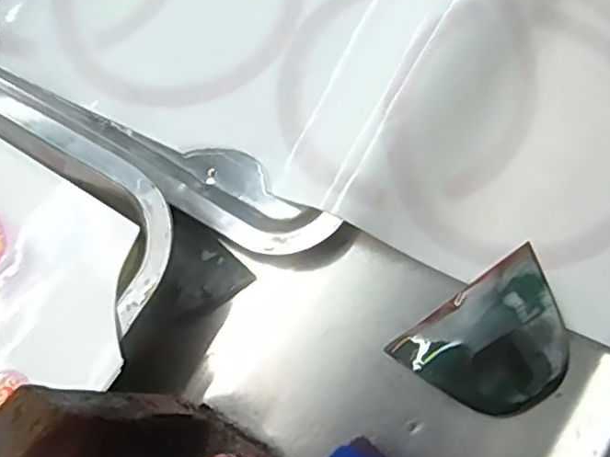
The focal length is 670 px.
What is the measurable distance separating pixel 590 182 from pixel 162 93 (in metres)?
0.233

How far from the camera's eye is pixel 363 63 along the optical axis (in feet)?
1.155

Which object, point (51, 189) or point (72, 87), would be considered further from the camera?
point (72, 87)

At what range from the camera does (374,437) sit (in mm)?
324

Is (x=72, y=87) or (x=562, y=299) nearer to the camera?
(x=562, y=299)

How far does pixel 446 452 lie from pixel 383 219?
0.116m

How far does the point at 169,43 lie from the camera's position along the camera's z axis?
0.381 metres

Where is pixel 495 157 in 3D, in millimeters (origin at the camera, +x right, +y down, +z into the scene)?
(98, -37, 345)

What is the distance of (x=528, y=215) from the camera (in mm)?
340

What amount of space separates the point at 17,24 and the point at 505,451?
34.7 cm

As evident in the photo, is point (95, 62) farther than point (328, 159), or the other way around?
point (95, 62)

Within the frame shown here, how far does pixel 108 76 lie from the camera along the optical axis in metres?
0.377

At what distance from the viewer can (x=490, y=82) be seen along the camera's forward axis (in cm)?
34.6

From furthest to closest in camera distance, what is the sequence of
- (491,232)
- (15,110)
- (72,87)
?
1. (72,87)
2. (491,232)
3. (15,110)

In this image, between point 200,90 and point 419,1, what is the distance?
0.127 metres

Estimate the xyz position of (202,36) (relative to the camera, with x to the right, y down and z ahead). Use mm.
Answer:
(-58, -109, 380)

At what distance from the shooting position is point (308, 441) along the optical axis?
1.077 ft

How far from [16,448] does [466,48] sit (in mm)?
274

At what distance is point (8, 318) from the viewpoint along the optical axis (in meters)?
0.289

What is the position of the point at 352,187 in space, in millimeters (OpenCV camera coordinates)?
(23, -20, 328)

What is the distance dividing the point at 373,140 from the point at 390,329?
95 millimetres

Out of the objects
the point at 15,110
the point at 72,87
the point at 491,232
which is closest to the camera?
the point at 15,110

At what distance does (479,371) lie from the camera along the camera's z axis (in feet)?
1.032
